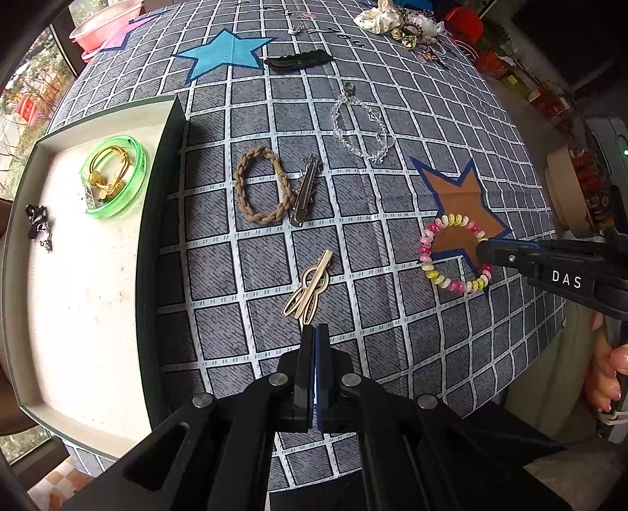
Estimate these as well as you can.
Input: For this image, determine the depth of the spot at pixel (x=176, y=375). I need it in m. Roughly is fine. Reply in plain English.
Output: The spot at pixel (x=176, y=375) has a depth from the camera of 0.14 meters.
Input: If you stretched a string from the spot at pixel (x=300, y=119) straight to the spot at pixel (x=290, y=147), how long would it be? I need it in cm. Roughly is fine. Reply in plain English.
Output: The spot at pixel (x=290, y=147) lies at a distance from the spot at pixel (x=300, y=119) of about 4 centimeters.
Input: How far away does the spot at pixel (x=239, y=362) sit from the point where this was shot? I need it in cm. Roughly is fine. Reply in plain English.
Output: The camera is separated from the spot at pixel (x=239, y=362) by 16 centimeters.
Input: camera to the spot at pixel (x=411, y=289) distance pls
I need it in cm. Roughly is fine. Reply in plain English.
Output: The z-distance from the camera to the spot at pixel (x=411, y=289) is 19 centimeters.
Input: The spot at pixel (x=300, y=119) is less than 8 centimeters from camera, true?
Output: No
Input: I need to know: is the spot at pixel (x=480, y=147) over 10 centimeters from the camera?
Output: Yes
